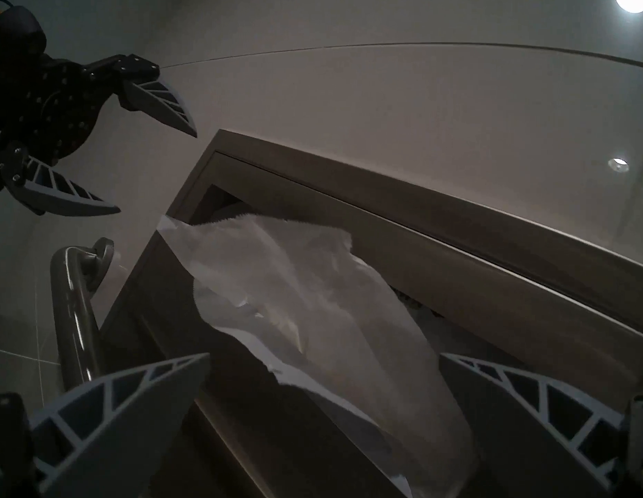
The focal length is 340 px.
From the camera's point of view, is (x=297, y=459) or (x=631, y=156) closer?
(x=631, y=156)

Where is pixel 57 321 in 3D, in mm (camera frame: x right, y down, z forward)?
(-250, 66, 286)

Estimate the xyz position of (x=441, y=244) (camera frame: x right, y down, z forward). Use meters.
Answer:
(0.063, -0.003, 0.174)

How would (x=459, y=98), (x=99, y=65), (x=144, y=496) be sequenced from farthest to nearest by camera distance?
(x=99, y=65)
(x=459, y=98)
(x=144, y=496)

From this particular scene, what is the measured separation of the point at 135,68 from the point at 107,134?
71.8 cm

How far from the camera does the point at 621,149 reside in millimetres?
141

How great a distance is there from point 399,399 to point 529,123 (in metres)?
0.165

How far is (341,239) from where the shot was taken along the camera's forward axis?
0.155m

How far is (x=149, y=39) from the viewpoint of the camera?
109.4 cm

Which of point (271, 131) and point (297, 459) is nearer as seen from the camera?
point (297, 459)

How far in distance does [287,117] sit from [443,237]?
0.707 ft

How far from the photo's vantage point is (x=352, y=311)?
0.165 m

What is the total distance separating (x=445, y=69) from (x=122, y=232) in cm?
45.9

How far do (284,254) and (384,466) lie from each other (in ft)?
0.386

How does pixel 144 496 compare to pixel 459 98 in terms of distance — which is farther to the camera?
pixel 459 98

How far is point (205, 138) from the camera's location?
0.415 m

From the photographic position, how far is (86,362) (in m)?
0.242

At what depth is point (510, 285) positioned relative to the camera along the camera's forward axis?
0.145 metres

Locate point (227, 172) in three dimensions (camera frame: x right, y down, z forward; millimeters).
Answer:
(-93, -76, 333)

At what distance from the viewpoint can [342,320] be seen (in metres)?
0.170

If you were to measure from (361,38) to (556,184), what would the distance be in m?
0.238

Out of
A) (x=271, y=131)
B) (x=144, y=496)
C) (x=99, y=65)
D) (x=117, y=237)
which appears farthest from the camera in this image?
(x=117, y=237)

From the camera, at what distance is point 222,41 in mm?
550
